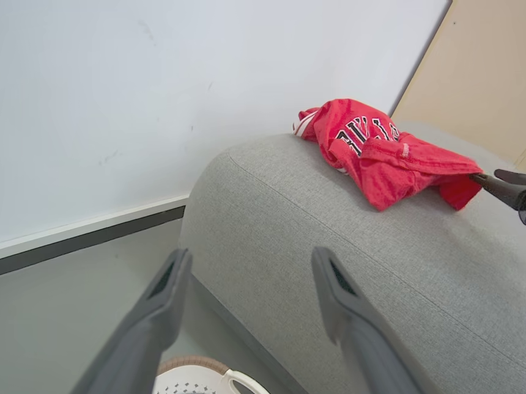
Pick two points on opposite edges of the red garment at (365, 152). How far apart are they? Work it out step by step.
Physical size: about 29.2 cm
Edge pixels: (299, 118), (464, 205)
Apparent size = sqrt((464 - 299)^2 + (205 - 118)^2) = 187 px
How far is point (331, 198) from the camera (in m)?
0.407
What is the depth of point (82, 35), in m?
0.435
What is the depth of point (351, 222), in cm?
38.3
